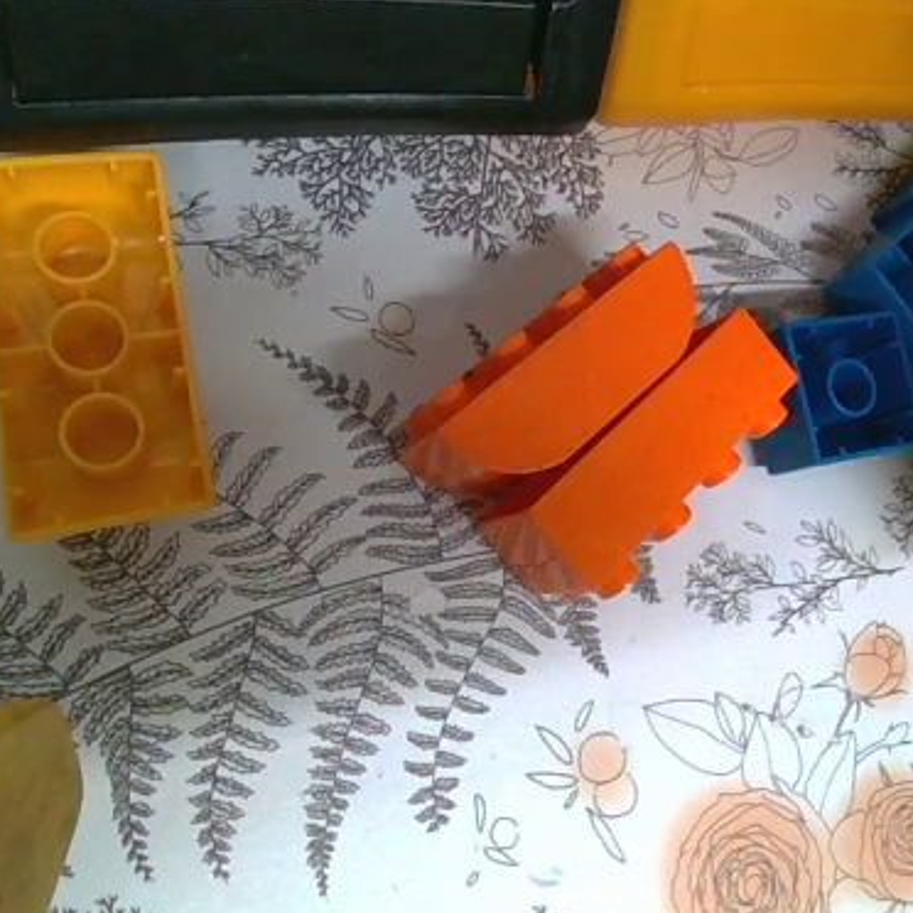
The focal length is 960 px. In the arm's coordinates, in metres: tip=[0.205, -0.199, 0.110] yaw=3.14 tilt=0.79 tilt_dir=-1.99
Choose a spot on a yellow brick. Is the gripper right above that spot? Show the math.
Yellow brick: pixel (82, 339)
Where the gripper would land: (353, 693)
Error right in the picture ~ -0.051 m
Error up in the picture ~ 0.060 m
Picture right, in the arm's axes = (cos(yaw), sin(yaw)) = (cos(3.14), sin(3.14)) = (-1.000, 0.002)
Picture up, in the arm's axes = (-sin(yaw), cos(yaw)) = (-0.002, -1.000)
Move = error right * picture right + error up * picture up = -0.051 * (-1.000, 0.002) + 0.060 * (-0.002, -1.000) = (0.051, -0.060) m
New position = tip + move = (0.205, -0.199) + (0.051, -0.060) = (0.256, -0.259) m
Distance to move = sqrt(0.051**2 + (-0.060)**2) = 0.079 m
Lined up (within 0.02 m)? 0.079 >= 0.02, so no
